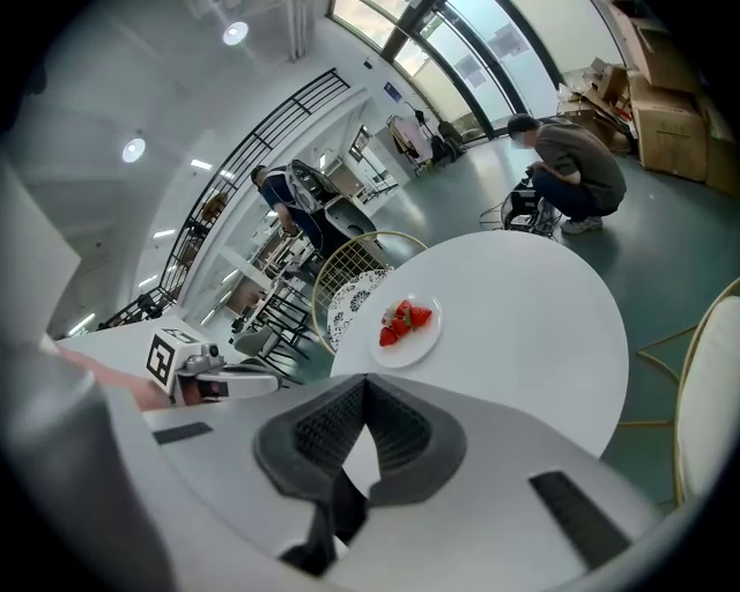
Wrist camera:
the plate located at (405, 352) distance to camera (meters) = 0.27
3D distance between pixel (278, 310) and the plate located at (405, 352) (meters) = 2.53
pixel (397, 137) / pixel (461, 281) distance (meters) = 4.57
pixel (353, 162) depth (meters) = 4.56
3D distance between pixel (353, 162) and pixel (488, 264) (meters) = 5.87
